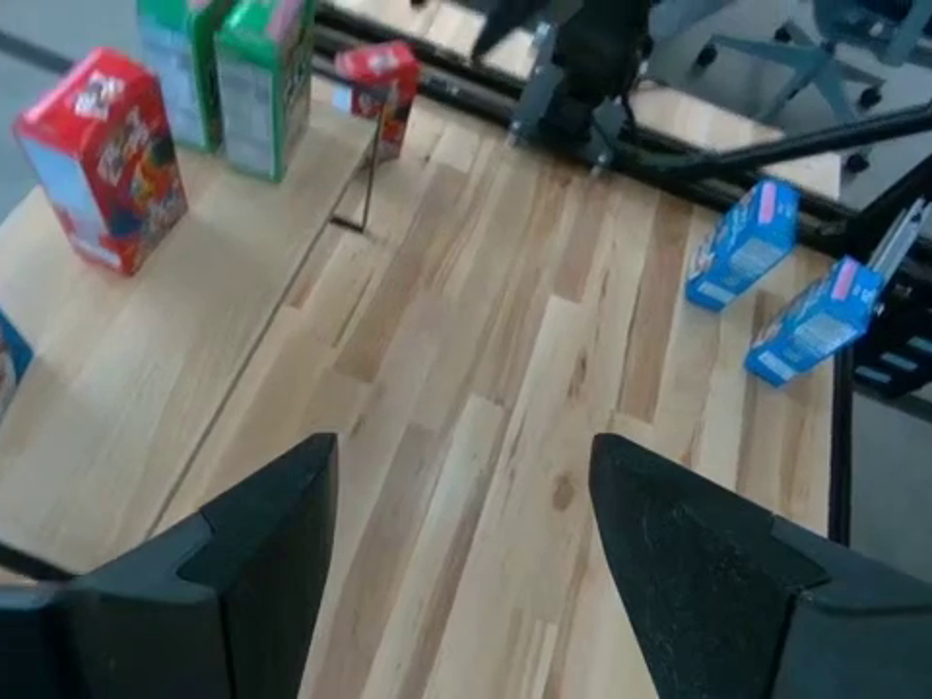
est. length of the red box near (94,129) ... 12 cm
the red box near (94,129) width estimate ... 8 cm
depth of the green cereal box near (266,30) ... 38 cm
